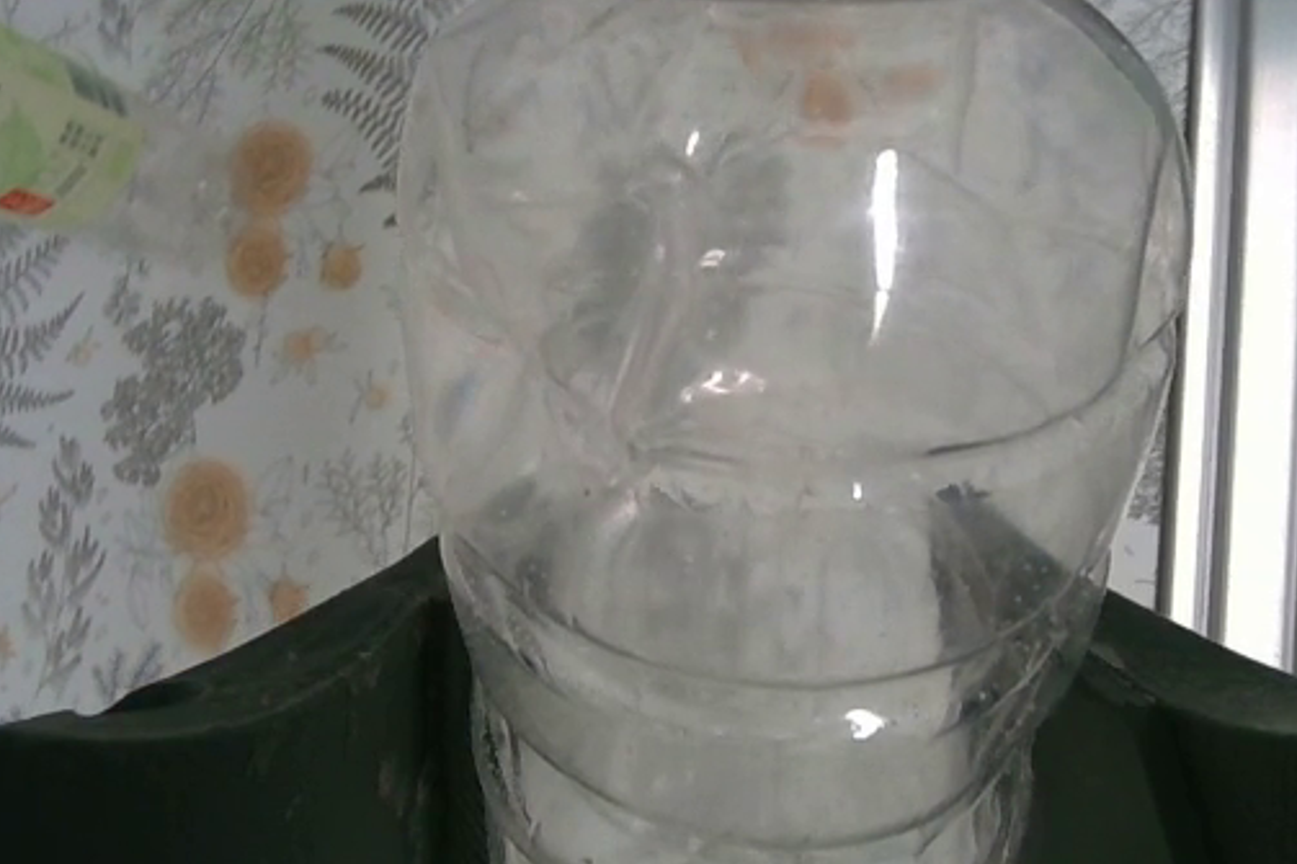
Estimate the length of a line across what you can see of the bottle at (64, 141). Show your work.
True size ≈ 5.8 cm
Edge pixels: (41, 228), (85, 69)
Size in the image = √((85 - 41)² + (228 - 69)²) = 165 px
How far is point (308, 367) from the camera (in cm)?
42.0
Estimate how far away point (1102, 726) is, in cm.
7.9
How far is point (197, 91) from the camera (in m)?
0.44
